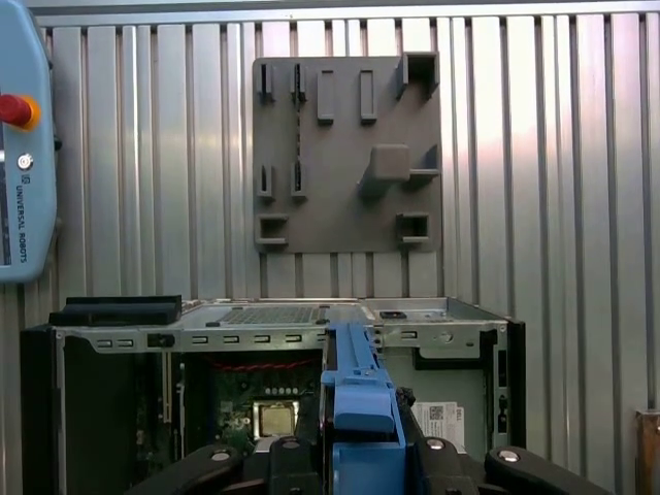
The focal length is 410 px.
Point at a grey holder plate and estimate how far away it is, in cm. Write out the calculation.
Pixel: (347, 126)
Opposite edges: (345, 58), (348, 251)
Size in the image = √((348 − 345)² + (251 − 58)²) = 193 px
Actual size ≈ 21.2 cm
Depth = focal length × actual size / size in the image = 410 × 21.2 / 193 = 45.0 cm
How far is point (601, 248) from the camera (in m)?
0.456
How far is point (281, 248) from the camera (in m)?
0.450
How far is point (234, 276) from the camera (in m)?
0.455
